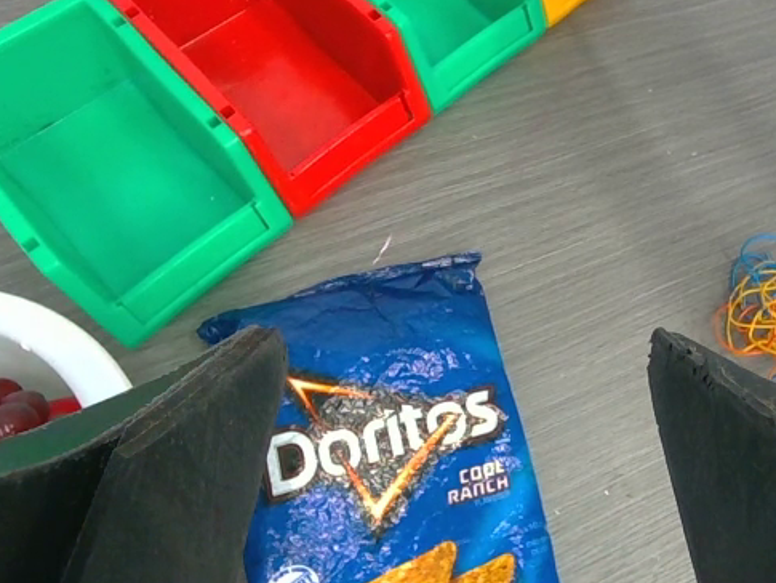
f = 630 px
- the chip bag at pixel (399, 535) ahead of fingertips along the gripper's axis: 2.6 cm
- Euclidean distance to the green bin at pixel (124, 188) from fingertips: 35.5 cm
- the chip bag left-right offset from the fingertips: Left: 4.1 cm
